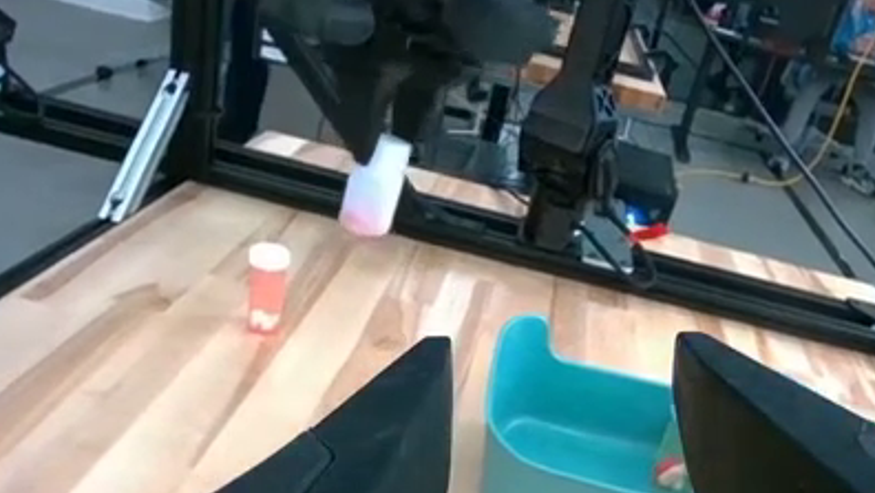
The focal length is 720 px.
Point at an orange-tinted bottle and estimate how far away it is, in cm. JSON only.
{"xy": [266, 286], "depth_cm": 49.9}
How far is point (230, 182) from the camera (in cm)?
70.3
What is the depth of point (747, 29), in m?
3.55
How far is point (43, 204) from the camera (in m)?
2.23
